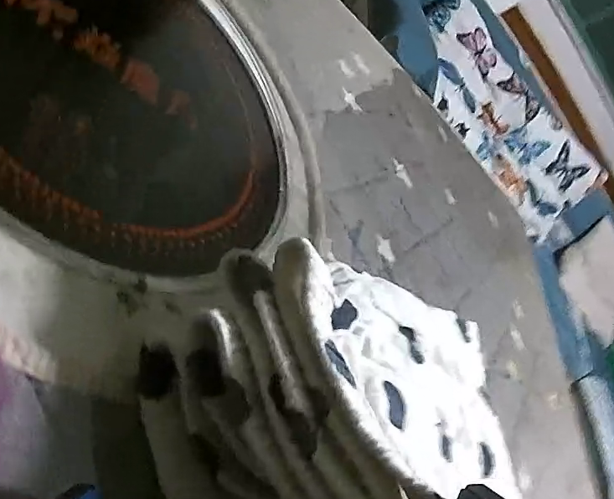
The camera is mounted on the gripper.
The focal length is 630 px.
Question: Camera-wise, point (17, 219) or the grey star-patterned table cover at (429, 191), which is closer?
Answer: Point (17, 219).

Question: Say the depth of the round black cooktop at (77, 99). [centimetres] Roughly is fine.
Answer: 24 cm.

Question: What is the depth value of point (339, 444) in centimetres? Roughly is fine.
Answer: 15 cm.

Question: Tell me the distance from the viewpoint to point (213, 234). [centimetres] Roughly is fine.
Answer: 27 cm.

